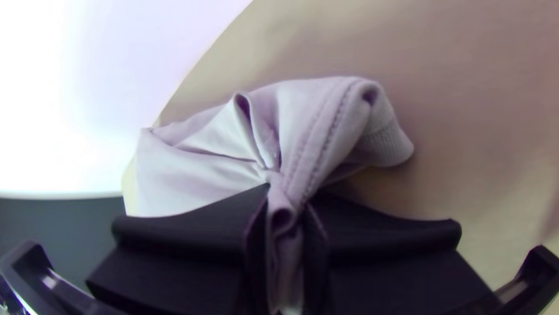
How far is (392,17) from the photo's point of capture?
7.7 centimetres

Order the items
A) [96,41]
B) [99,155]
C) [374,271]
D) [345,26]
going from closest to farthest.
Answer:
[374,271] < [345,26] < [96,41] < [99,155]

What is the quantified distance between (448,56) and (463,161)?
4.0 centimetres

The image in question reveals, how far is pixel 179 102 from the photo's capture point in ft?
0.745

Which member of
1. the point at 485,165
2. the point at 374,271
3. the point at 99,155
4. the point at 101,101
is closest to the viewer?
the point at 374,271

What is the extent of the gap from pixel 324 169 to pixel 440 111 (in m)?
0.049

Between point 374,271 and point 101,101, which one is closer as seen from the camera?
point 374,271

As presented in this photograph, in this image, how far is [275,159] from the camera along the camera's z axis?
102 mm

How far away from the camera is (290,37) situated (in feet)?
0.381

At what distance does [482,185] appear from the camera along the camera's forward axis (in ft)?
0.198

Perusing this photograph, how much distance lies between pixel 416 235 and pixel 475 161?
0.051m

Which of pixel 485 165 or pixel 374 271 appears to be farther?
pixel 485 165

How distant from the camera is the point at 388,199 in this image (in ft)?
0.289

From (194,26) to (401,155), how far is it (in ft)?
0.619

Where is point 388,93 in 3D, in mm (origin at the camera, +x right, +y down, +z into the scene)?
(44, -24, 84)

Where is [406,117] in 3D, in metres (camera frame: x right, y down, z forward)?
(0.048, -0.014, 0.079)

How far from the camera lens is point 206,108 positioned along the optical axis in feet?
0.604

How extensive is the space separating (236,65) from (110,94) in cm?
20.6

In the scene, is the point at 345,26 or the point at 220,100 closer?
the point at 345,26

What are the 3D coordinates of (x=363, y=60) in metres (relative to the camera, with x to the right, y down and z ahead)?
(0.036, -0.041, 0.089)

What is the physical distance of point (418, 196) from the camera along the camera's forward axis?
79mm

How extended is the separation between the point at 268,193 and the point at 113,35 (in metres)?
0.197

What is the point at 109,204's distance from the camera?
142.6 centimetres
